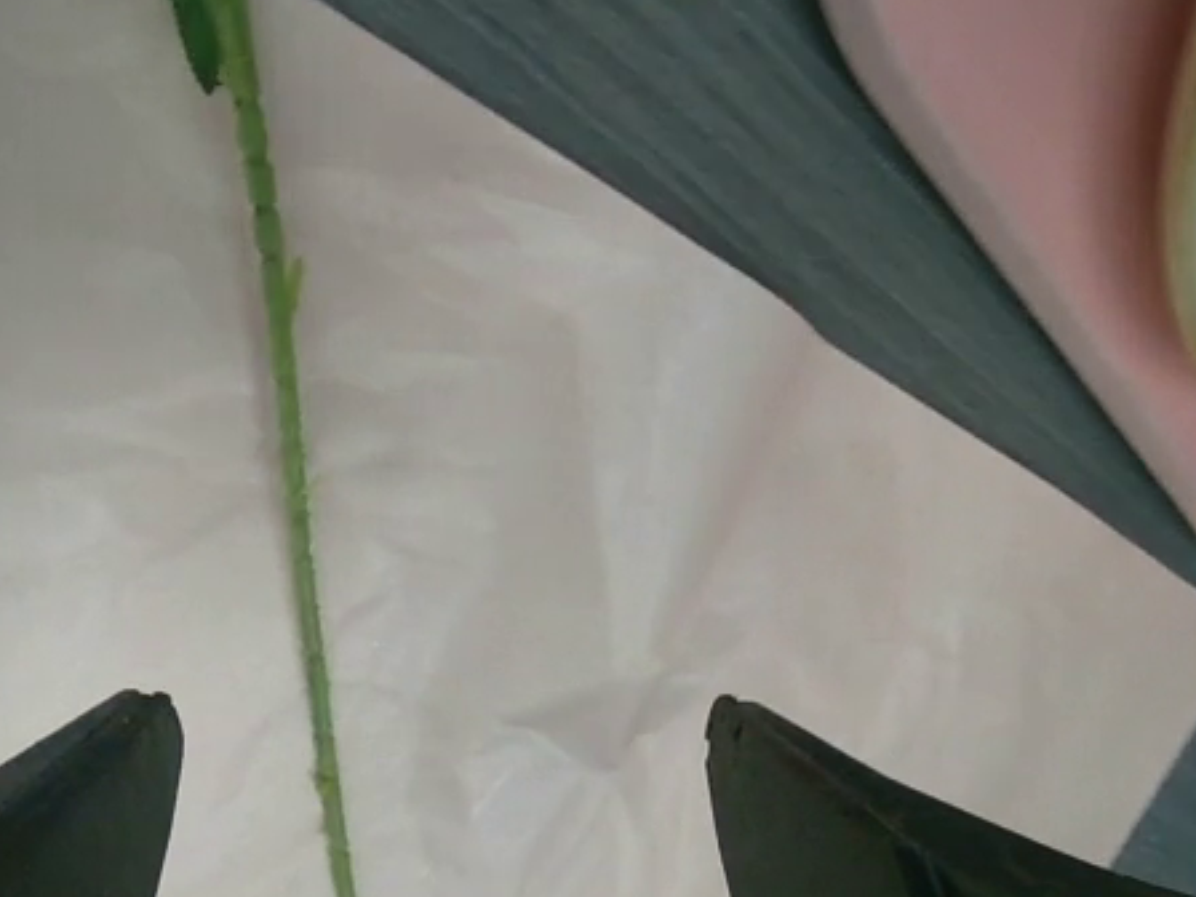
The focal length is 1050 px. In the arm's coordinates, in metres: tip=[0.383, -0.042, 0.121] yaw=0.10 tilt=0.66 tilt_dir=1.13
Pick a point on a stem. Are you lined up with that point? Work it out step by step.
Stem: pixel (281, 273)
Going straight down, the gripper lands at: (271, 532)
Offset right in the picture ≈ 0.005 m
Offset up in the picture ≈ 0.058 m
Picture right, in the arm's axes = (cos(yaw), sin(yaw)) = (cos(0.10), sin(0.10)) = (0.995, 0.100)
Picture up, in the arm's axes = (-sin(yaw), cos(yaw)) = (-0.100, 0.995)
Move = offset right × picture right + offset up × picture up = 0.005 × (0.995, 0.100) + 0.058 × (-0.100, 0.995) = (-0.001, 0.058) m
Target = tip + move = (0.383, -0.042) + (-0.001, 0.058) = (0.382, 0.016) m
Length of the move = √((-0.001)² + 0.058²) = 0.058 m
Lined up (within 0.02 m)? 0.058 ≥ 0.02, so no
